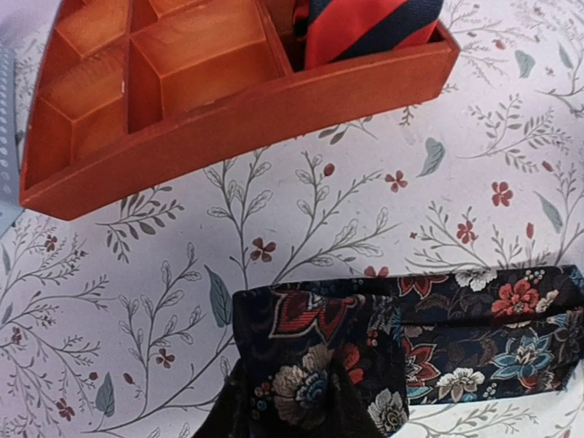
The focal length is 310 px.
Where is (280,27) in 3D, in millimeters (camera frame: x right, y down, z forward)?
(-6, -130, 191)

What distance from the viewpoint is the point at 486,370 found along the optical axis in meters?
0.125

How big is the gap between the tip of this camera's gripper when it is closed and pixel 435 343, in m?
0.084

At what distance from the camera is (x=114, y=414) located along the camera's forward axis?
153 mm

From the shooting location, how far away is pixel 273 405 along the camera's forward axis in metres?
0.069

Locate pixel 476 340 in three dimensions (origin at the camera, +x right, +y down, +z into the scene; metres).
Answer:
(0.095, 0.064, 0.129)

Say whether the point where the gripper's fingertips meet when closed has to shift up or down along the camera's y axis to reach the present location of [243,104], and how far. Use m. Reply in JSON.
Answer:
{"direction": "up", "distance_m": 0.102}

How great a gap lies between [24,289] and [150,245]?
0.135m

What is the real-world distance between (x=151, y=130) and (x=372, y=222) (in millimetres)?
123

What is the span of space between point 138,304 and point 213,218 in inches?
2.81

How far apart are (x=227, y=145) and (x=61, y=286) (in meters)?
0.157

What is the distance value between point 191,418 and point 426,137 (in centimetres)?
21.7

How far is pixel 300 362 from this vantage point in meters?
0.078

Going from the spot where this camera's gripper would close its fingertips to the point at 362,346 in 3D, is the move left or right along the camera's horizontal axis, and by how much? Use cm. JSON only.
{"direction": "right", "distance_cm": 2.6}

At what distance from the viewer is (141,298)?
0.554 feet

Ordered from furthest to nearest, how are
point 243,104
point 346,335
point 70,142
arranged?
point 70,142 → point 243,104 → point 346,335

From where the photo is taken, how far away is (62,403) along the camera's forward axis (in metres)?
0.157

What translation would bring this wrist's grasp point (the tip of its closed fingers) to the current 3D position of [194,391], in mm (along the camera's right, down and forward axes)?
(-54, 49, 59)

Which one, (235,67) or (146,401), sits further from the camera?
(235,67)

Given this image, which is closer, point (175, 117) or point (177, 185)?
point (175, 117)

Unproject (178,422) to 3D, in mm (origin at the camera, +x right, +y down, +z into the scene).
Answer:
(-66, 123, 148)

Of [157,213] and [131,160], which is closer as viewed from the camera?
[131,160]

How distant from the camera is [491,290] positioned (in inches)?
5.44

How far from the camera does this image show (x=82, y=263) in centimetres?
18.0

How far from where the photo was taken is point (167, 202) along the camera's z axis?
0.595 feet

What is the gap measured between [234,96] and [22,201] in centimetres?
14.5

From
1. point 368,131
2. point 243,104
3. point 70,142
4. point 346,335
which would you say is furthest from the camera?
point 70,142
